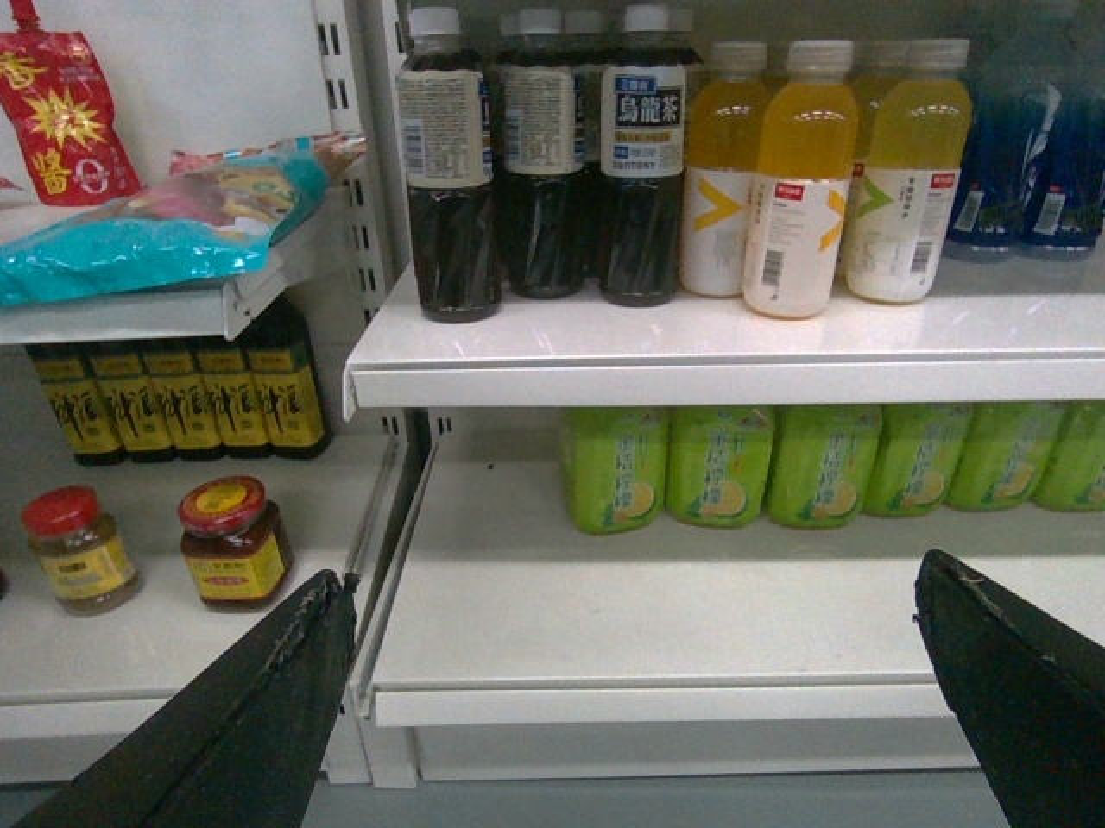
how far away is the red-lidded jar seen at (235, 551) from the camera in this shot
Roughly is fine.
Around 24 inches.
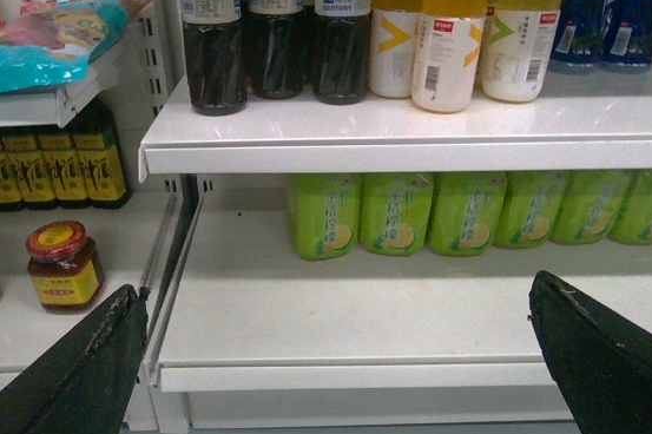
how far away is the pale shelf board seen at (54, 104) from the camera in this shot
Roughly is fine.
Around 17 inches.
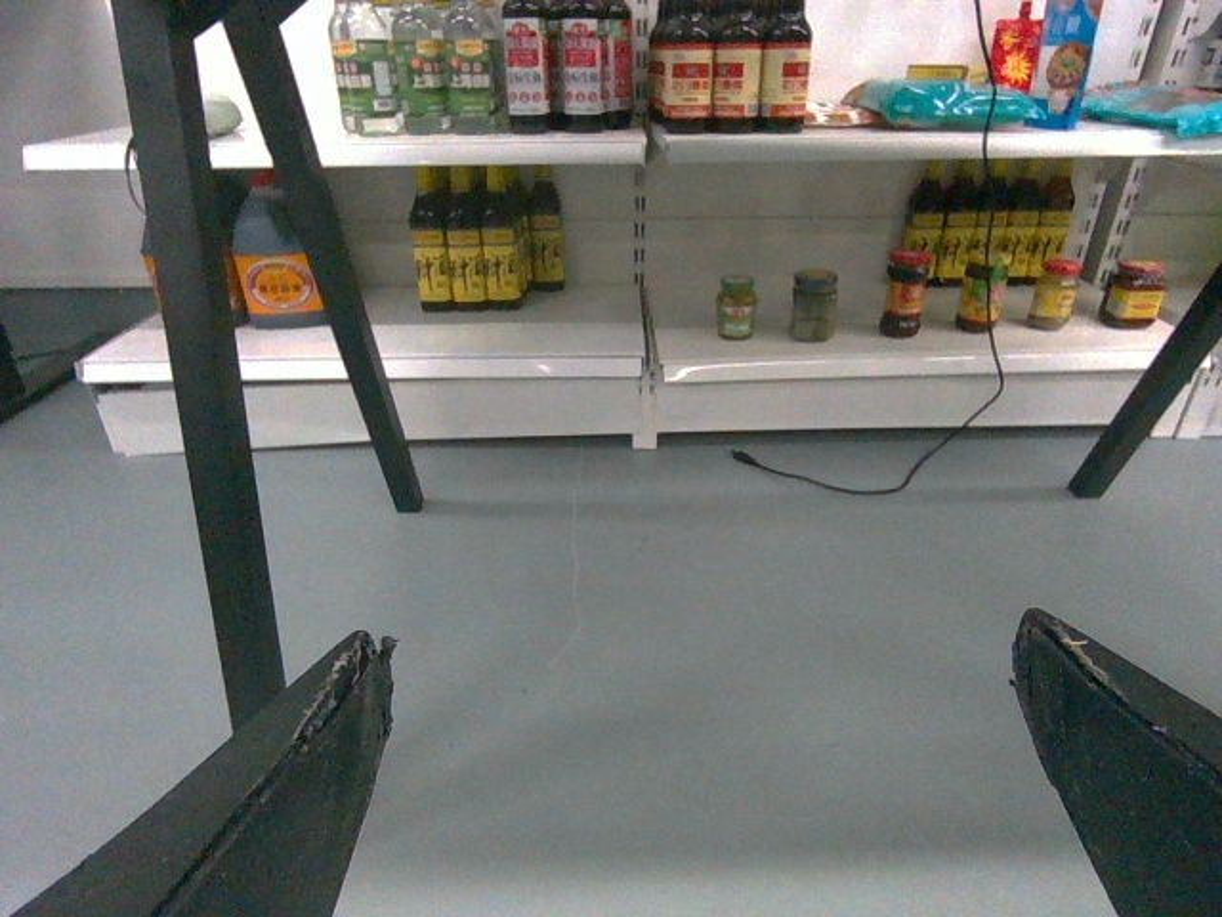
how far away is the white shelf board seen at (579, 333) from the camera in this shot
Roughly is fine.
Around 51 inches.
